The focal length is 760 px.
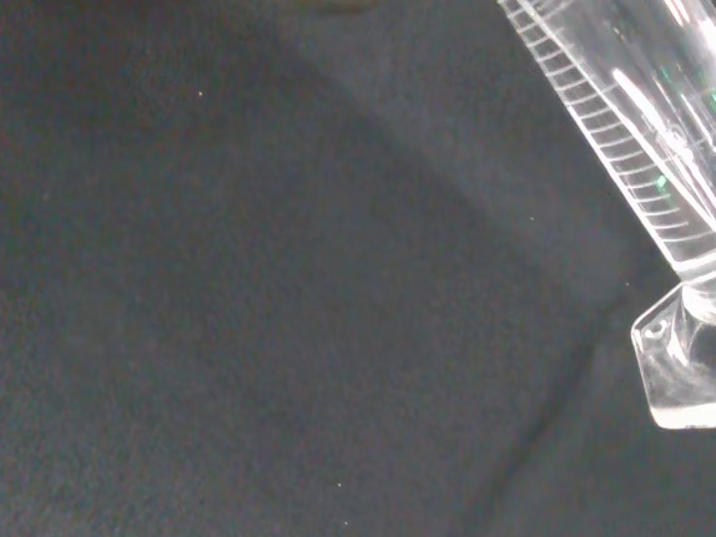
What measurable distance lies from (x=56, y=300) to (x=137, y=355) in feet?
0.095

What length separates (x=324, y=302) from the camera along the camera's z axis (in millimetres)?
254

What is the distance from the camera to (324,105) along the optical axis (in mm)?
258

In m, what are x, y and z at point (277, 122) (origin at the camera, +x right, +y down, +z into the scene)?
(-0.027, -0.049, 0.253)

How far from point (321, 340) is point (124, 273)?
66mm

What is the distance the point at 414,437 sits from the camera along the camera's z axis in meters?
0.260

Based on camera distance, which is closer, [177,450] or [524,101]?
[177,450]

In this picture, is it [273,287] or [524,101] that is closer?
[273,287]

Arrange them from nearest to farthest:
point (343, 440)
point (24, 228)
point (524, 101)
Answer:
point (24, 228) → point (343, 440) → point (524, 101)

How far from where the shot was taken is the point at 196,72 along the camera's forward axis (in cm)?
24.7

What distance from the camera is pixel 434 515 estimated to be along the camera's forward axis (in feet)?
0.854

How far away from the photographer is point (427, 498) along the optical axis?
26.0cm

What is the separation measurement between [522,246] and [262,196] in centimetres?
9.5

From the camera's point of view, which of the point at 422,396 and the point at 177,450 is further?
the point at 422,396

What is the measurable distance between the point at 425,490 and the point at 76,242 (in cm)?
13.9

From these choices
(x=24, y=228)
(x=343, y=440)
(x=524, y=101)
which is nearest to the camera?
(x=24, y=228)

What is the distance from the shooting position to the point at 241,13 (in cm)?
25.2

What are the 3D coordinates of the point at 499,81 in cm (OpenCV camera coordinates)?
(5.1, -6.8, 27.6)

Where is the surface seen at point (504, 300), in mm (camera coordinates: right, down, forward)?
(52, 12, 272)

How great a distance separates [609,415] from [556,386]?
2.4 cm

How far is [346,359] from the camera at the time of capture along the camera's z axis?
255 mm

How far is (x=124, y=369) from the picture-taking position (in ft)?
0.774
